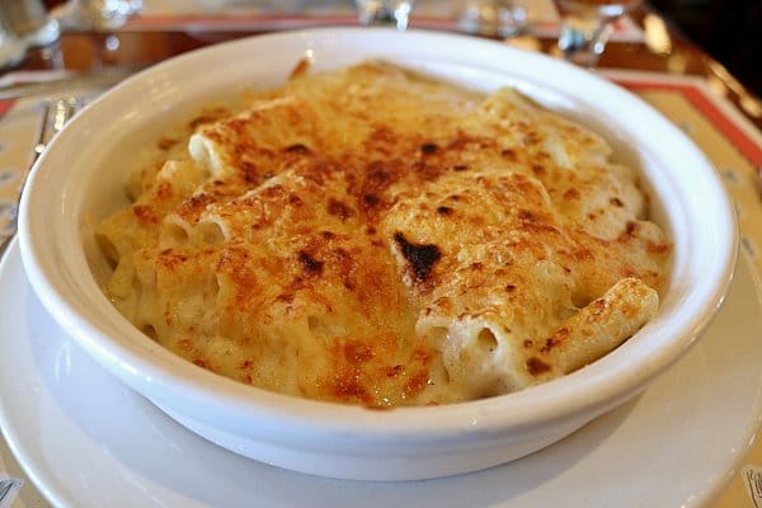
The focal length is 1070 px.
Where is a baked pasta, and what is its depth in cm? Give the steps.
Position in the image: (386, 240)
Edges: (97, 235), (666, 250)
Size in the image = √((666 - 97)² + (250 - 235)²) = 569 px
Actual size ≈ 15.5 cm
Depth = focal length · actual size / size in the image = 1070 · 15.5 / 569 = 29.1 cm
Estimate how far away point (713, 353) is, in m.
0.28
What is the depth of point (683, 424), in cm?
26.2
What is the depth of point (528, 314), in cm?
26.6
